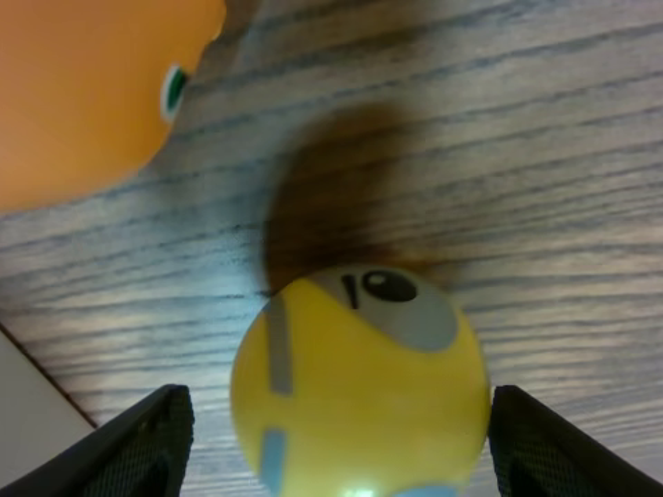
Input: On which side, left or right, of the fingers is the orange toy?
Output: left
Input: Gripper frame: the orange toy's up/down offset from the tool axis?
Output: up by 6.7 centimeters
Input: How far are the fingers' ends from the yellow ball?
Output: 1.4 centimeters
